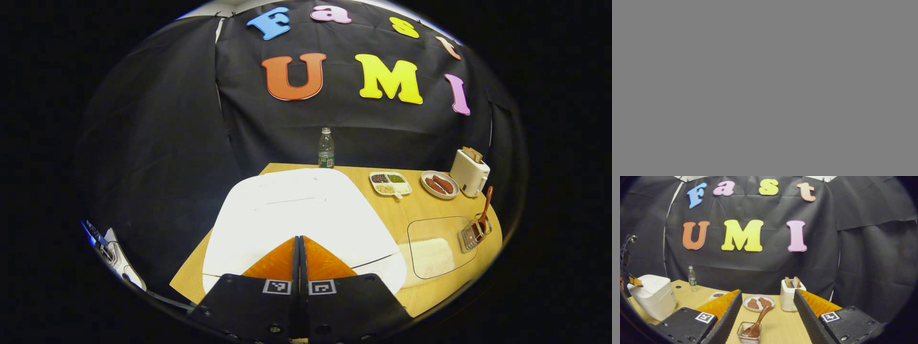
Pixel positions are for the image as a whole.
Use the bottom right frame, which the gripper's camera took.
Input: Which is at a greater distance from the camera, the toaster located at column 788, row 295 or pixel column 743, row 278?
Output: I think pixel column 743, row 278.
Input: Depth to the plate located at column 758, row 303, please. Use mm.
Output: 630 mm from the camera.
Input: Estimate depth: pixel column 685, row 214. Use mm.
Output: The camera is 750 mm from pixel column 685, row 214.
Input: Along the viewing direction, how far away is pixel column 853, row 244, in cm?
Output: I'd say 69 cm.
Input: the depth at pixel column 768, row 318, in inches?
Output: Depth: 19 in.
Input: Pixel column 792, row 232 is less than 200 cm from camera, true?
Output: Yes
